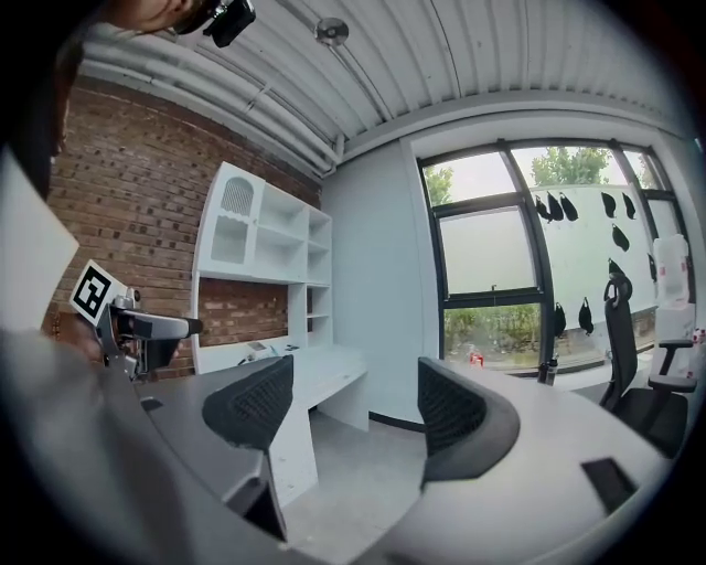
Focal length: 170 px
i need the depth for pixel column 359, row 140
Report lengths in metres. About 1.532 m.
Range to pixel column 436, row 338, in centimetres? Approximately 110.4 cm.
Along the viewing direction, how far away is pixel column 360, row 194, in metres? Depth: 1.587 m.
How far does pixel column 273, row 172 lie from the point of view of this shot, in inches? The depth is 53.2 in.
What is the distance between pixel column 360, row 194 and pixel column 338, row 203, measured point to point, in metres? Looks like 0.273 m.
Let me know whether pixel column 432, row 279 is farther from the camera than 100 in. no
